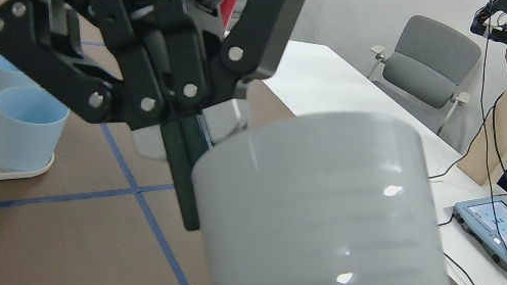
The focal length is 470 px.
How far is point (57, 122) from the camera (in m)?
0.530
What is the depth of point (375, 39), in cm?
323.7
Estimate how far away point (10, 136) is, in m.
0.515
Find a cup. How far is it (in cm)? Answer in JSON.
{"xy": [327, 245], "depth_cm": 12.7}
